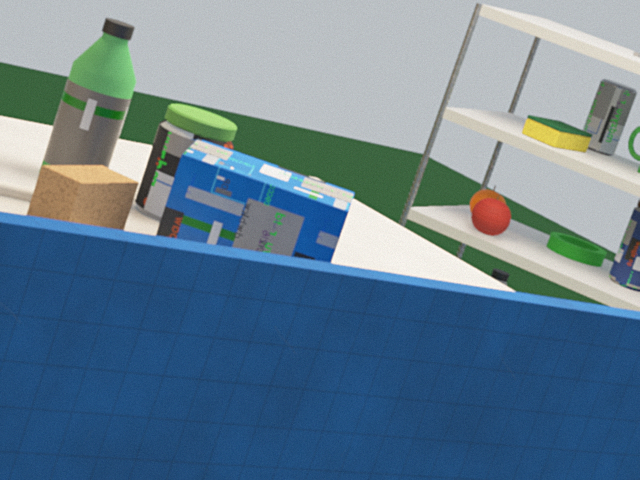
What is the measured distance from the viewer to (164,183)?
1.76 meters

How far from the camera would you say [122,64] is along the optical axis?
176.7 cm

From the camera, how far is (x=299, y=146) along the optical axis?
7.05 meters

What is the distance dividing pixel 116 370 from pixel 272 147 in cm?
584.1

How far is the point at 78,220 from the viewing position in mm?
1592

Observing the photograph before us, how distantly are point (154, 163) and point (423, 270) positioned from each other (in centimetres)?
35.5

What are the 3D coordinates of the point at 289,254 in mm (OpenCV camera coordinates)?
(-27, 13, 1607)

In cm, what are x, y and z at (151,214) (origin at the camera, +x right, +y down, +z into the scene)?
(-16.3, -2.5, 176.9)

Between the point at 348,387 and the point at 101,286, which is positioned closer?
the point at 101,286

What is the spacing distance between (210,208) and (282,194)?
0.07 m

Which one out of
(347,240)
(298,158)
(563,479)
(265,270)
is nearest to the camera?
(265,270)

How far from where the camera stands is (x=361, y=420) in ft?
3.63

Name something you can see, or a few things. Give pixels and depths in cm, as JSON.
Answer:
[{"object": "box", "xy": [83, 195], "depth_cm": 158.3}]

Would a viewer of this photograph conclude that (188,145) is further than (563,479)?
Yes

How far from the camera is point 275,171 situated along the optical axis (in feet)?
5.47

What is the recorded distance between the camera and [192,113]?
1.77 metres

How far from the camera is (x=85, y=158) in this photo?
1.77m

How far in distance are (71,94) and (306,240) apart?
12.39 inches
